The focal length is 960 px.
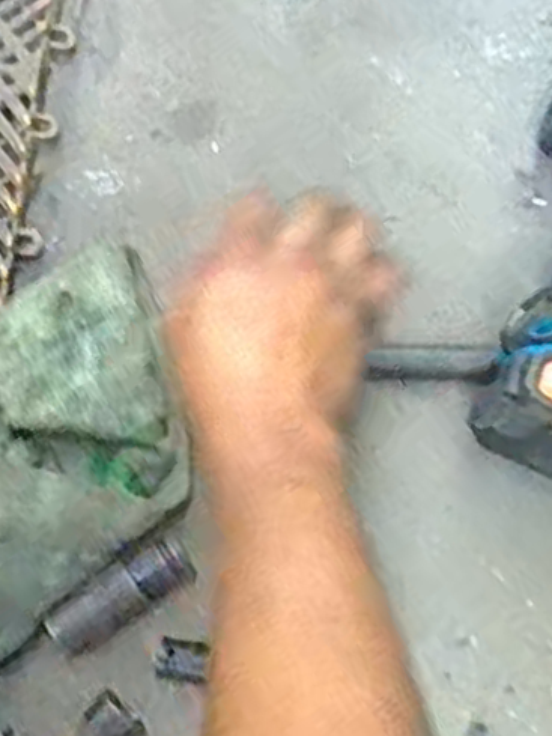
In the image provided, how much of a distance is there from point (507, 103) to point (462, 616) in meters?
0.302

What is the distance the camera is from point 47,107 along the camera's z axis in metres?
0.561

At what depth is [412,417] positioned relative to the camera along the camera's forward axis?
0.544 meters

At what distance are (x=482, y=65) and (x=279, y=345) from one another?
289 millimetres

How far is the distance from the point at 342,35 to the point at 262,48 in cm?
5.1

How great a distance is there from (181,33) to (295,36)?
0.233 feet

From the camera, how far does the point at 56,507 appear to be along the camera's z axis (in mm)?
469

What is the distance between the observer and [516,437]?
473mm

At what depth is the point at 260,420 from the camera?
1.245 ft

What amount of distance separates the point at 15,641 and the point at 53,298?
172 mm

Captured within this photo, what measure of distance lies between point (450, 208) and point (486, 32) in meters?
0.120

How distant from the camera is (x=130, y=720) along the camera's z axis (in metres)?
0.483

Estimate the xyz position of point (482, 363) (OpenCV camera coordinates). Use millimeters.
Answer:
(111, -3, 534)

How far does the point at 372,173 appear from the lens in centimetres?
57.3

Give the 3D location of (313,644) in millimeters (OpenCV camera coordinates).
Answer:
(11, 87, 308)

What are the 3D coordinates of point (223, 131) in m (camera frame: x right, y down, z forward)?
(-0.033, -0.144, 0.575)

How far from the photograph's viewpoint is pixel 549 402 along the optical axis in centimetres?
44.7

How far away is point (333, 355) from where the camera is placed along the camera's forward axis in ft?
1.363
